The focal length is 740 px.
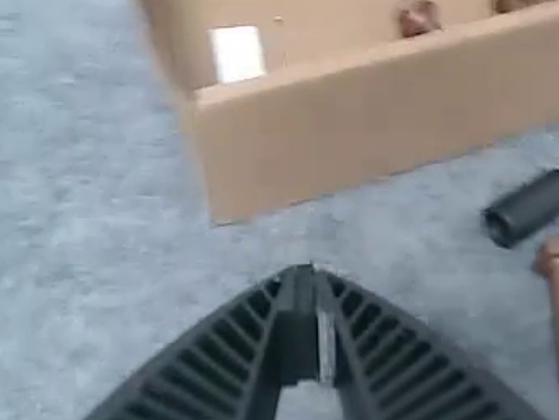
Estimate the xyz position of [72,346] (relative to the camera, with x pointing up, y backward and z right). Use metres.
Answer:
(-0.044, -0.252, -0.066)

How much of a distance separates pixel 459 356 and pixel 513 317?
0.524 feet

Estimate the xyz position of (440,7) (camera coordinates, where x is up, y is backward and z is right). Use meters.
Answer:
(0.103, -0.366, 0.081)

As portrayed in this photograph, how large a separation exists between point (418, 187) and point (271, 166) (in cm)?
6.3

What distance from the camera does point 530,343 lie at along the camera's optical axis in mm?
248

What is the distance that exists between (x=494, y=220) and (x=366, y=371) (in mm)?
172

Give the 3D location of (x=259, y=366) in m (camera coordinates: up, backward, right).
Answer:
(-0.022, -0.110, -0.003)

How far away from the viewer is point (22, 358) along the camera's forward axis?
0.822 feet

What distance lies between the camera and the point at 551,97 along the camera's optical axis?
0.930 ft

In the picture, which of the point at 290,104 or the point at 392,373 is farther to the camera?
the point at 290,104

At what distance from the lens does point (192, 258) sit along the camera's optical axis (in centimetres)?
26.9

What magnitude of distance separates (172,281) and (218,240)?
0.87 inches

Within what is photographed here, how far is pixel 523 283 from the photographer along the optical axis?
0.851 feet

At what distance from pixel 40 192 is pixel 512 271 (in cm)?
17.6

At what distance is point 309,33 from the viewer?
35.9 centimetres

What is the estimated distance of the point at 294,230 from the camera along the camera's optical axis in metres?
0.275

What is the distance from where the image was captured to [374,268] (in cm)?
26.3

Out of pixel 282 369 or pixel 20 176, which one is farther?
pixel 20 176

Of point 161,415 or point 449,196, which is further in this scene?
point 449,196

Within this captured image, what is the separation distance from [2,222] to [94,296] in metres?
0.048

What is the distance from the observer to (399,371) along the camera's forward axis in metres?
0.106
